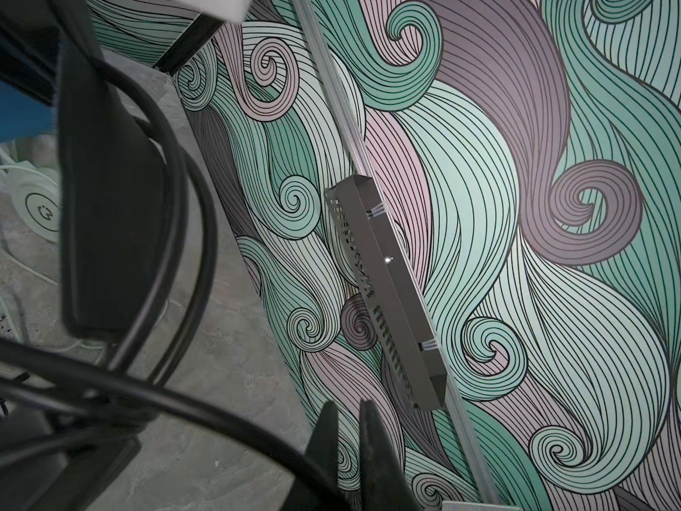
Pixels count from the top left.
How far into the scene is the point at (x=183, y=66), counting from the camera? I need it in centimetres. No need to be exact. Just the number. 76
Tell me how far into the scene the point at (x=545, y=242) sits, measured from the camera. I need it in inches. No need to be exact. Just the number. 20
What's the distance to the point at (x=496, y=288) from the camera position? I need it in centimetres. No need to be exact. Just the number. 55
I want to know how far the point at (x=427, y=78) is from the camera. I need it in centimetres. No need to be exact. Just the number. 54
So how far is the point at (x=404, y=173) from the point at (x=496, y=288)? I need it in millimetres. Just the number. 277
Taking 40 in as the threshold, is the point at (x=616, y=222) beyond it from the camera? No.
